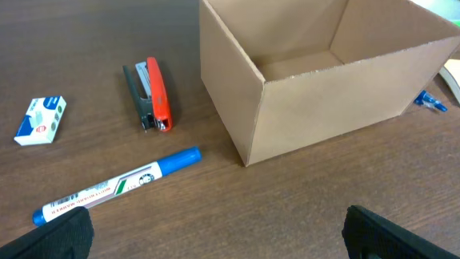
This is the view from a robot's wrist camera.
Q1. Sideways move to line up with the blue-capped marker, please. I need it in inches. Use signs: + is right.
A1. -3.4

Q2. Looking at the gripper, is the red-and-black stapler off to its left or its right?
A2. left

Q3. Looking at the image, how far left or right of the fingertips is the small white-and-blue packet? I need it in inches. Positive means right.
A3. -6.9

